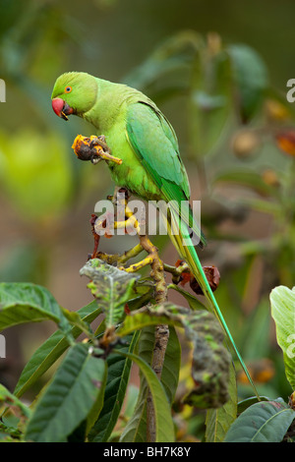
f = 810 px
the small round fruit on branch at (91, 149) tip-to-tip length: 5.1 centimetres.
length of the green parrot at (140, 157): 41.8 centimetres.
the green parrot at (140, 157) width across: 8.4 centimetres.
